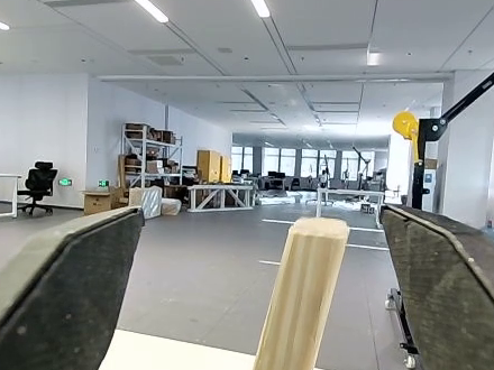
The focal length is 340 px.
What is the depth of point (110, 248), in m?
0.081
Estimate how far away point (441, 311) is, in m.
0.069
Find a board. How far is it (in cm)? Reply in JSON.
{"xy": [304, 286], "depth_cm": 11.1}
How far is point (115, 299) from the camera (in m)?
0.085
